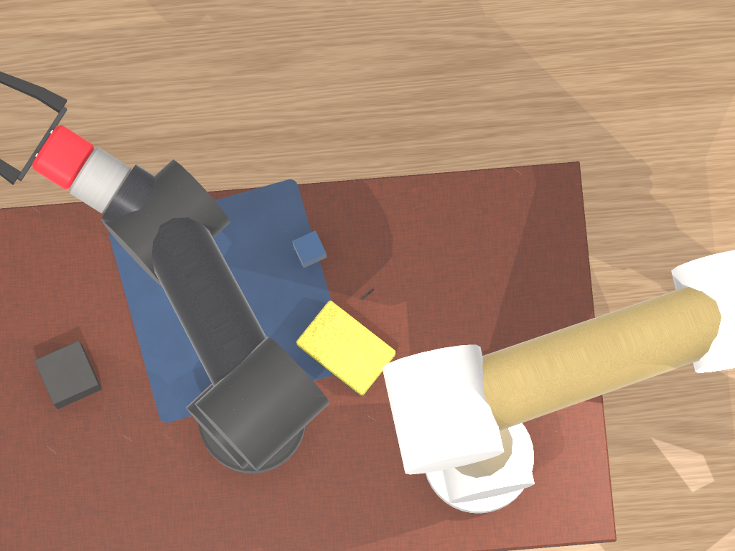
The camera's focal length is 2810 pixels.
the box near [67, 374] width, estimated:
0.06 meters
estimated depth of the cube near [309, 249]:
3.67 meters
